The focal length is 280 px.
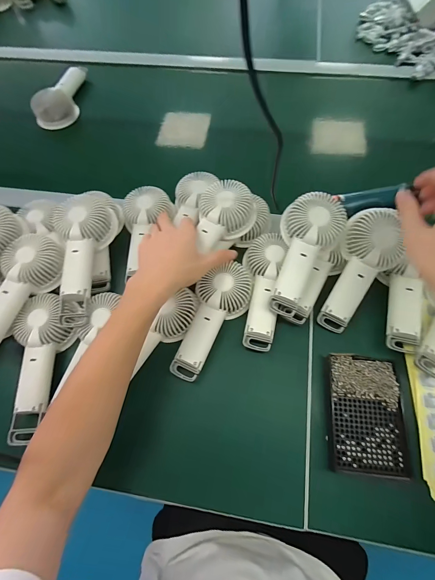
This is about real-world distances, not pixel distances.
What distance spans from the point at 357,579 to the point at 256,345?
0.36m

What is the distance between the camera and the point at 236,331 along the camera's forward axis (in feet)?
1.39

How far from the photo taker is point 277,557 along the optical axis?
1.230 ft

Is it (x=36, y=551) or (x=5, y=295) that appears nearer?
(x=36, y=551)

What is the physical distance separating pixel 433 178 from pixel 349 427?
30.4cm

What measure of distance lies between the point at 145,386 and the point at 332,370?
0.26 metres

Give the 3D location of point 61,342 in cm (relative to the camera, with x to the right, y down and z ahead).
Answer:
(-22.8, 7.6, 40.7)

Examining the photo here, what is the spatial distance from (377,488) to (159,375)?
30.7cm

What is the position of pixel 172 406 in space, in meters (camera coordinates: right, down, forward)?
(-0.064, 0.165, 0.395)

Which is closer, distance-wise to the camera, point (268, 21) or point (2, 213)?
point (2, 213)

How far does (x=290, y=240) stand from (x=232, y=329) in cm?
15.8

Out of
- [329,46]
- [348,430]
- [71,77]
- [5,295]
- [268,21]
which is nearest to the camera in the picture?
[348,430]

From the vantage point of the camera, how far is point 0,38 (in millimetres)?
771

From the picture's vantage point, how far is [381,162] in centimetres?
83.9

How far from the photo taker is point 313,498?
1.099 ft

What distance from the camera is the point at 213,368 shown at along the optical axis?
1.366 feet

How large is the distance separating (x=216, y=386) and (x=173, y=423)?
78 millimetres

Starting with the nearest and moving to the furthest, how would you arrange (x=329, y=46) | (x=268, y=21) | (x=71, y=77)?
(x=71, y=77) < (x=329, y=46) < (x=268, y=21)

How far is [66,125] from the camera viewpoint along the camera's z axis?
2.016 feet

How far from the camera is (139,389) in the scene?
38.4cm

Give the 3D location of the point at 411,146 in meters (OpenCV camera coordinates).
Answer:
(0.539, -0.399, 0.775)

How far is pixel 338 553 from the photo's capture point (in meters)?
0.40

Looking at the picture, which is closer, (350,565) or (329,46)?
(350,565)
